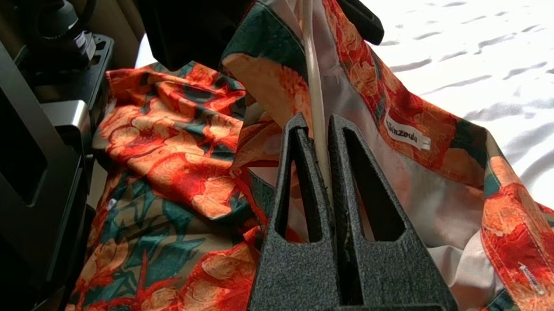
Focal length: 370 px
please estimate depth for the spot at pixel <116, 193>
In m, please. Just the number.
0.407
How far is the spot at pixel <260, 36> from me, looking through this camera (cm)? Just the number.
14.6
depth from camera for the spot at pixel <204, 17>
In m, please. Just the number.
0.196
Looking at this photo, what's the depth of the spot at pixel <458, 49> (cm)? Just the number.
46.8
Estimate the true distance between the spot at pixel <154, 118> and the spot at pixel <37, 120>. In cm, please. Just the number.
12.1
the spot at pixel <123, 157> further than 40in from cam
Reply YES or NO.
NO.
